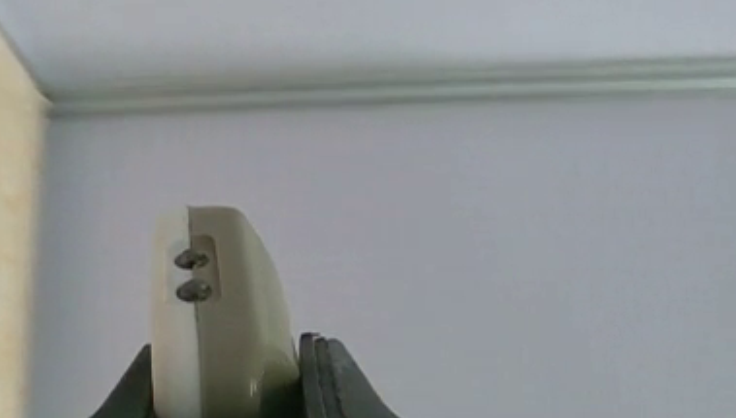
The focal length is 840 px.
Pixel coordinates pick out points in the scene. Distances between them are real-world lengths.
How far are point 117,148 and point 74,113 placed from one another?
0.232 ft

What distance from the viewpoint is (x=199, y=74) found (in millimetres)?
968

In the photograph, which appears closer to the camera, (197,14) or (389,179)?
(197,14)

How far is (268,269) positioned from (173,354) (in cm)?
2.6

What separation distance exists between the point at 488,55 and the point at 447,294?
27.2cm

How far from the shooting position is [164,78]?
0.97 metres

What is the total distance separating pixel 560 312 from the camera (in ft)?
3.07

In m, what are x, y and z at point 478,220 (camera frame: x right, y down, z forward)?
(0.119, 0.014, 0.965)

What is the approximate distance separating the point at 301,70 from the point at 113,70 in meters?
0.22

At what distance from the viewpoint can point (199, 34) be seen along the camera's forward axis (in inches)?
34.71

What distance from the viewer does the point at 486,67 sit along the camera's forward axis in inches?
39.40

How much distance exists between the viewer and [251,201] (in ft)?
3.15

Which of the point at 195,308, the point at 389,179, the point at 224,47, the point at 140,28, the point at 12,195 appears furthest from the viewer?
the point at 389,179

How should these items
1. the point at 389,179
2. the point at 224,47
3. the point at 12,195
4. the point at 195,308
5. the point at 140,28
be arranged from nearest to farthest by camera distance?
1. the point at 195,308
2. the point at 12,195
3. the point at 140,28
4. the point at 224,47
5. the point at 389,179

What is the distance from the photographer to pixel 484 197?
3.199 feet

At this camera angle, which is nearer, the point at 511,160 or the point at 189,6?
the point at 189,6

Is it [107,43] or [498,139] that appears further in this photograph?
[498,139]

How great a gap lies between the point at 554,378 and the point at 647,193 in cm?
23.6

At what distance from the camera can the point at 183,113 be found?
99.3 centimetres

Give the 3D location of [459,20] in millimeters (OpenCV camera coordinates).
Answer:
(90, -195, 907)

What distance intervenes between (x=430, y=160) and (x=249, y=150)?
20.9 centimetres

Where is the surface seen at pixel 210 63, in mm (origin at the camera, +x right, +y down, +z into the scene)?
(-181, -165, 944)

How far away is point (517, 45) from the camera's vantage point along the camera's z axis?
965 mm
